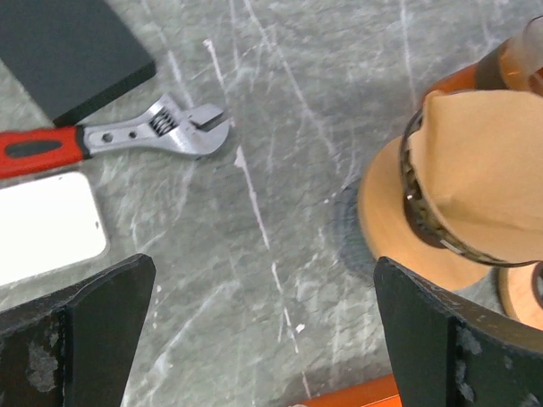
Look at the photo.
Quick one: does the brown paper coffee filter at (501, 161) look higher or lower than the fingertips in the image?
The brown paper coffee filter at (501, 161) is higher in the image.

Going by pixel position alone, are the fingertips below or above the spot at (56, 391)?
In the photo, the fingertips are above the spot at (56, 391).

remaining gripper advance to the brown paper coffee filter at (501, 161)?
About 9.3 cm along the axis.

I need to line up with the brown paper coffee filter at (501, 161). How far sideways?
I'd say 14.0 cm to the right.

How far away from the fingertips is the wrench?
I estimate 26.2 cm.

